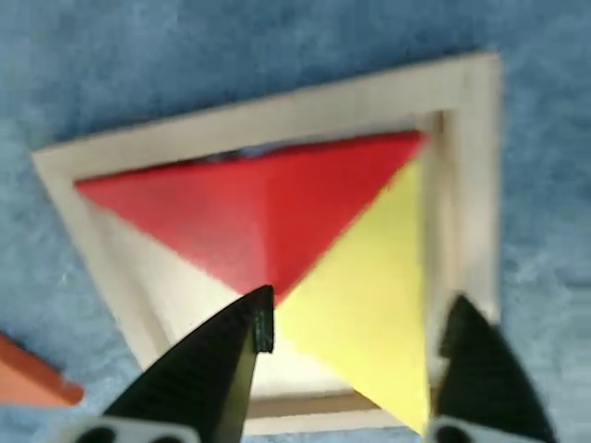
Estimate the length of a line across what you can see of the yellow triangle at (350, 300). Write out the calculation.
True size ≈ 4.2 cm
Endpoints: (283, 303), (421, 297)
Size in pixels = √((421 - 283)² + (303 - 297)²) = 138 px
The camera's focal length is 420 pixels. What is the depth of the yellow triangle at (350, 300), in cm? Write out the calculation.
Depth = focal length × true size / size in pixels = 420 × 4.2 / 138 = 12.8 cm
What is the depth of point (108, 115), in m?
0.116
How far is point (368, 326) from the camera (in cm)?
13.0
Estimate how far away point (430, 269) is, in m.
0.125
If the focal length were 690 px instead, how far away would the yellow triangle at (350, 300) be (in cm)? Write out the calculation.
Depth = focal length × true size / size in pixels = 690 × 4.2 / 138 = 21.0 cm
